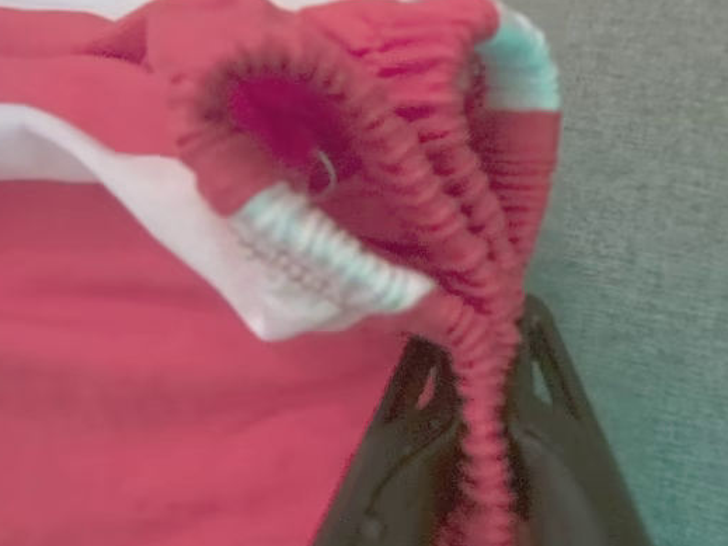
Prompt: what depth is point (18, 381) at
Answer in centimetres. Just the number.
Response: 15

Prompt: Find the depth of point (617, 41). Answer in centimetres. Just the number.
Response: 14

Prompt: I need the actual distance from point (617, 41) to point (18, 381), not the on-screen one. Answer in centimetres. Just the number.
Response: 14

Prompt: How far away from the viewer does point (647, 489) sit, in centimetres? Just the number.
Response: 13

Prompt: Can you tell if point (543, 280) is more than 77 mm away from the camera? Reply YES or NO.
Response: YES

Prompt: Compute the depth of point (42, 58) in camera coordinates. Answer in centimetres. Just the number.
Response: 15

